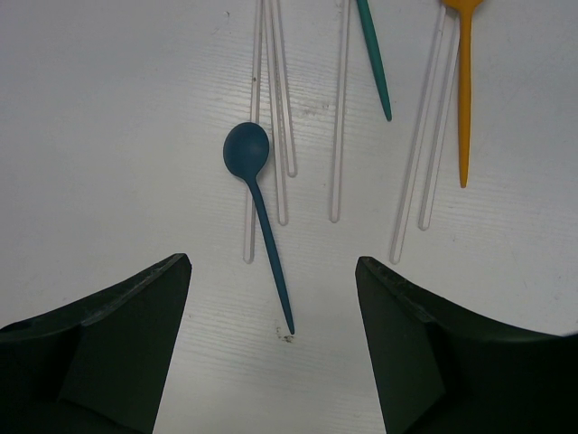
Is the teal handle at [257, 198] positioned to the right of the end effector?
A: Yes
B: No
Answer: B
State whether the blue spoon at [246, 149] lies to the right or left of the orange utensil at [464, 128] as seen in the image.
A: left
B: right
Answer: A
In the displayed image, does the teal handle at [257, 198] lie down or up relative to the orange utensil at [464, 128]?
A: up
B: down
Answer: B
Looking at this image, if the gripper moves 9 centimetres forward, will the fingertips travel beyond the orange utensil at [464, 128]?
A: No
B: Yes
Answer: A
